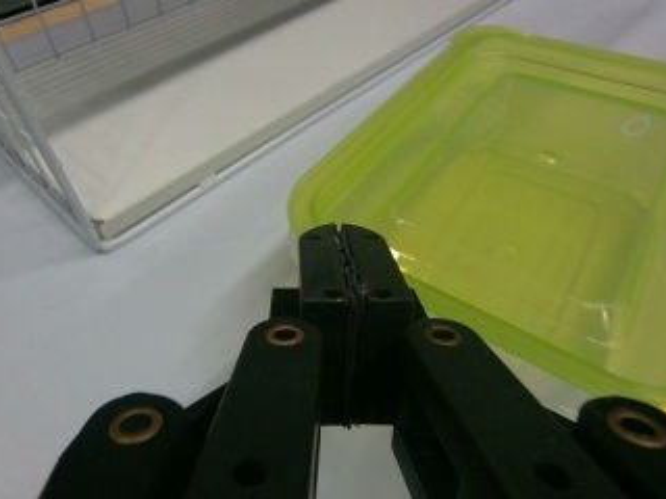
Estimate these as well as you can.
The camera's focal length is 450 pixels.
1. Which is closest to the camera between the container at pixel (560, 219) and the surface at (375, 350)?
That would be the surface at (375, 350).
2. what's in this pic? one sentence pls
A closed black gripper is in front of a container with a translucent green lid, with a white wire rack or basket behind it on a pale surface.
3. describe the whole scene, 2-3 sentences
Black gripper jaws reach up from the bottom of the frame with their tips together. To the right is a container with a see-through yellow-green lid, partly cut off by the frame. A white wire rack or basket with a pale flat base sits at the upper left, all on a whitish surface.
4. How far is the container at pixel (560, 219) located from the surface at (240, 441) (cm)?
Estimated: 18.2 cm.
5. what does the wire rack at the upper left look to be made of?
It looks like white-coated metal wire.
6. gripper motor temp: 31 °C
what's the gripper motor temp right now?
31 °C
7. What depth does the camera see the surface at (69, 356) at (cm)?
I'd say 14.8 cm.
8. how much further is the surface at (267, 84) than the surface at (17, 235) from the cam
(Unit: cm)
5.6 cm behind.
